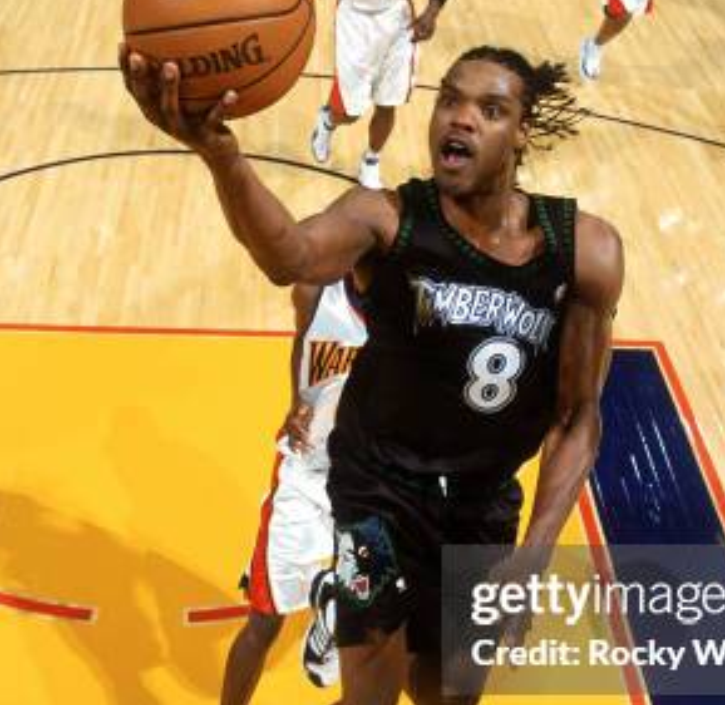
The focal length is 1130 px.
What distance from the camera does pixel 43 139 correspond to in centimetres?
623

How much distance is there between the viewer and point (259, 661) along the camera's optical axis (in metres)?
2.92

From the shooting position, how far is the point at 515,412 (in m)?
2.65

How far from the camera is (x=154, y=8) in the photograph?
2.31 m

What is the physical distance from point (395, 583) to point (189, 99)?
1209mm

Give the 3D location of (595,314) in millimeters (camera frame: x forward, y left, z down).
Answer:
(2627, -534, -86)

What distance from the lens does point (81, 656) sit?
3473 mm

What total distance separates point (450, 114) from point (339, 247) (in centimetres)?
40

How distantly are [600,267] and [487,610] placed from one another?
0.84 meters

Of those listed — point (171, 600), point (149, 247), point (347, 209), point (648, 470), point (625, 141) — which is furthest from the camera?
point (625, 141)

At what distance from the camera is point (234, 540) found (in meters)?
3.93

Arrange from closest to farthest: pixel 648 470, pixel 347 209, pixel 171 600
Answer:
pixel 347 209
pixel 171 600
pixel 648 470

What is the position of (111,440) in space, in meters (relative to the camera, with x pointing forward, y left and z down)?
(4.25, 0.96, 0.34)

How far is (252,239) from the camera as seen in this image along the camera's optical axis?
2085 millimetres

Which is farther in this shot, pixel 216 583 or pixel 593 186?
pixel 593 186

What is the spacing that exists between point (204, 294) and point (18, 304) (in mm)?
824

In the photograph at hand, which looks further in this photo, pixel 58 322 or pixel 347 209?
pixel 58 322

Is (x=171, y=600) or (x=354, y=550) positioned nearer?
(x=354, y=550)

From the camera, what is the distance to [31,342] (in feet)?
15.4

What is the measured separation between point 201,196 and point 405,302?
3516 millimetres

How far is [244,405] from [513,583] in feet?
6.78

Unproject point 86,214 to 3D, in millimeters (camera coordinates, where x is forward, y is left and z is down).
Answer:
(5629, 1395, -695)

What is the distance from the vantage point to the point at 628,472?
4429mm
